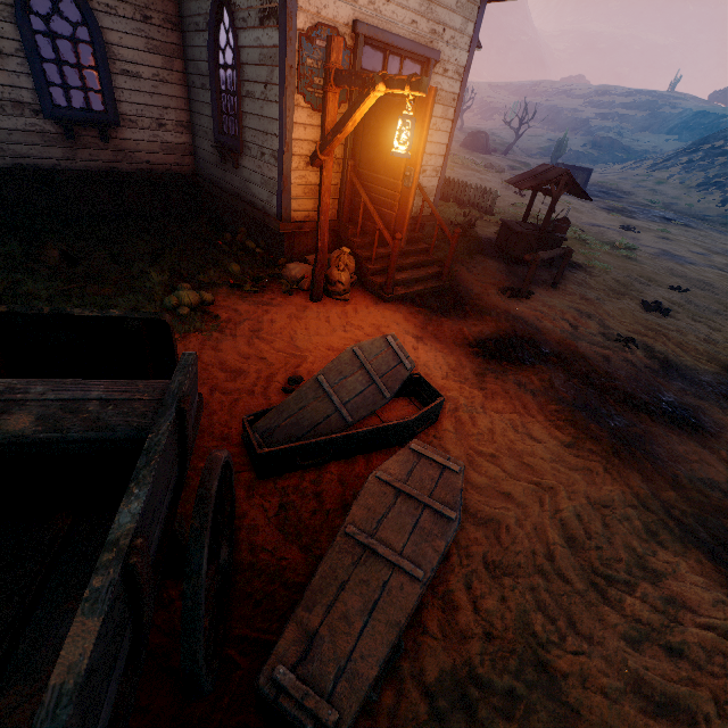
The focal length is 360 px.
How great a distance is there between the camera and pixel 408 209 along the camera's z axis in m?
5.77

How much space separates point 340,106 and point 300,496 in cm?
594

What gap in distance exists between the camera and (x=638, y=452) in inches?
162

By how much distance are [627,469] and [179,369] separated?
443 centimetres

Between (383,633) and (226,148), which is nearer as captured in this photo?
(383,633)

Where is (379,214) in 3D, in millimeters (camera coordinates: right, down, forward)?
(264, -2576, 6270)

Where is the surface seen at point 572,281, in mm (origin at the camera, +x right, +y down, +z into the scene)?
(5318, -2101, 9273)

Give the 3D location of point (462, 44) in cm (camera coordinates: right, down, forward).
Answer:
(183, -594, 677)

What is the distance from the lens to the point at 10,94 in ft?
20.3

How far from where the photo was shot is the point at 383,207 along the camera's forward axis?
615cm

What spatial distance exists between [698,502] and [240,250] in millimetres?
7966

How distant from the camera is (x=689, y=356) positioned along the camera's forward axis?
653 centimetres

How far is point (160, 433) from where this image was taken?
130 centimetres

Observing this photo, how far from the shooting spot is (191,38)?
22.7 feet

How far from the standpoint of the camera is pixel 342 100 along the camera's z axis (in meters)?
5.82

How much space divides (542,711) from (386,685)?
0.88 meters

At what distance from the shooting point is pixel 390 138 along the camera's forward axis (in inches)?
223

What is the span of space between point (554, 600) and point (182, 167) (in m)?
10.1

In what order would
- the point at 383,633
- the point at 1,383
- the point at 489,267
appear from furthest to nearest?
the point at 489,267 > the point at 383,633 > the point at 1,383

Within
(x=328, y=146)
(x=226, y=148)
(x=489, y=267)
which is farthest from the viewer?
(x=489, y=267)

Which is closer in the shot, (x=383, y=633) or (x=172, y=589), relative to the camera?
(x=383, y=633)

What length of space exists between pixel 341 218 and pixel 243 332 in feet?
10.4

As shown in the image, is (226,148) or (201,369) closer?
(201,369)
